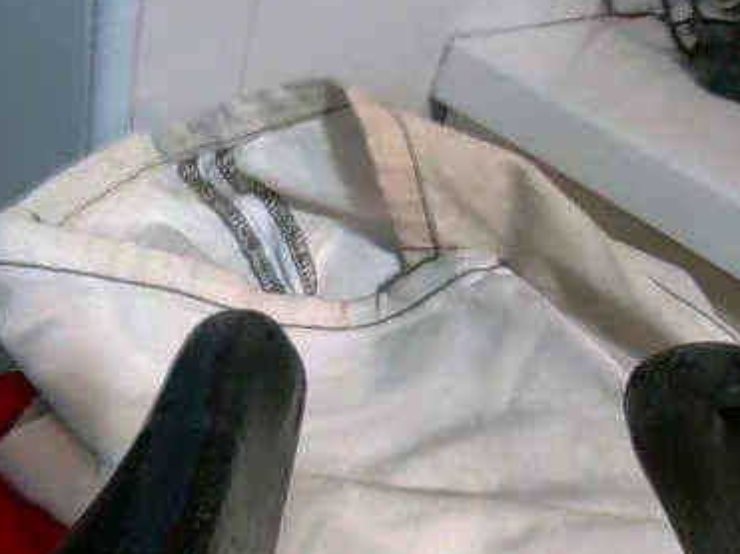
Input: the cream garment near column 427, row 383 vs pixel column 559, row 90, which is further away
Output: pixel column 559, row 90
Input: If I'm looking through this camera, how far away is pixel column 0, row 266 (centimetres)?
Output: 23.1
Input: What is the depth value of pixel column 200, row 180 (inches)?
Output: 11.0
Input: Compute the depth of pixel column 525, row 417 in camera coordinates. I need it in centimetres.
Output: 25.4
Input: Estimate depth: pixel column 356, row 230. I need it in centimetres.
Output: 28.0
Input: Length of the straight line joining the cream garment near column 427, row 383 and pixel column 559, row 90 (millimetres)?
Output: 249
